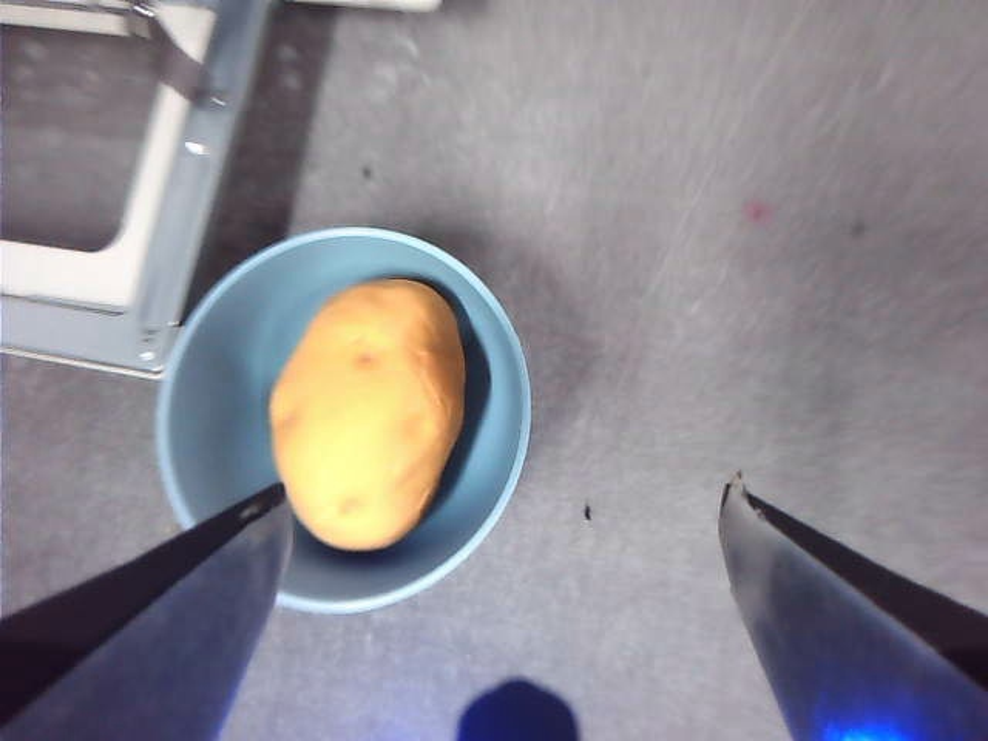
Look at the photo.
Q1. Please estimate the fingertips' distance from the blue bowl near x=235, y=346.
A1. Distance is 15.6 cm.

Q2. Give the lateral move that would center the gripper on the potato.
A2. 4.4 cm left to line up with the potato.

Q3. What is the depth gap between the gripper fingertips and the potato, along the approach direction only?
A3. Close to 8.4 cm.

